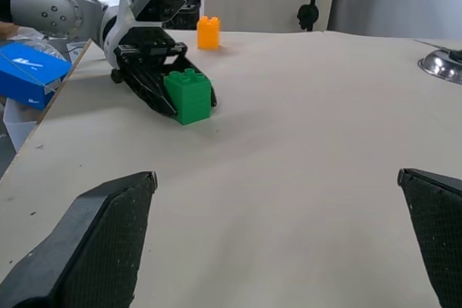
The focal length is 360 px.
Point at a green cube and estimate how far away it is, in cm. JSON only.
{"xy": [188, 88], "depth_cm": 32.2}
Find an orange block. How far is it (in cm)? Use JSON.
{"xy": [208, 27], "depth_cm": 52.9}
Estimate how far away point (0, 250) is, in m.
0.195
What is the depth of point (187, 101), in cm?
32.6
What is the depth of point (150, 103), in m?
0.348
